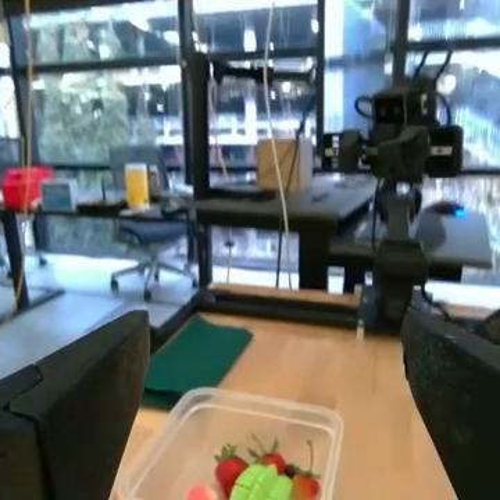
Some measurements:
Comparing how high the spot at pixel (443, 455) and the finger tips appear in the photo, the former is lower.
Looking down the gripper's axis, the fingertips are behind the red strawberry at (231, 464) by 24.8 cm.
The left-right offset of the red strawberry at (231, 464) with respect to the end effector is 1.7 cm left.
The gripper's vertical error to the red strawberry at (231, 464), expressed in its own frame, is 29.0 cm down.
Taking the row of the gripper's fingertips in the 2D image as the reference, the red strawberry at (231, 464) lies below it.
